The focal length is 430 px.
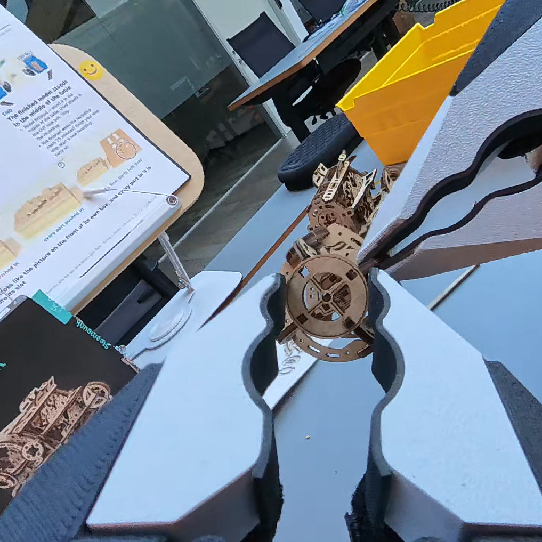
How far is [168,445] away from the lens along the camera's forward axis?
0.08 metres

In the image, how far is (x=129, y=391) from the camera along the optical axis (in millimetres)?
90

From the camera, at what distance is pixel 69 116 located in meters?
0.55

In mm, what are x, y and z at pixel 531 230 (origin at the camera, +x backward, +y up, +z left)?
(-131, 13, -85)

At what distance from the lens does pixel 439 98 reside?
46.0 cm

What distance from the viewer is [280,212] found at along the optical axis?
725mm

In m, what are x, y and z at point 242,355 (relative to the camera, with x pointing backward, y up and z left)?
(-0.096, -0.020, 0.006)

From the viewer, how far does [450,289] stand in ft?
1.06

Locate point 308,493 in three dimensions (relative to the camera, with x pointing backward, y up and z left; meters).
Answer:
(-0.267, -0.147, -0.026)

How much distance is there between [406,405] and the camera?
0.08 meters

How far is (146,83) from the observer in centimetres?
452.6

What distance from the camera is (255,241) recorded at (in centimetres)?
69.6
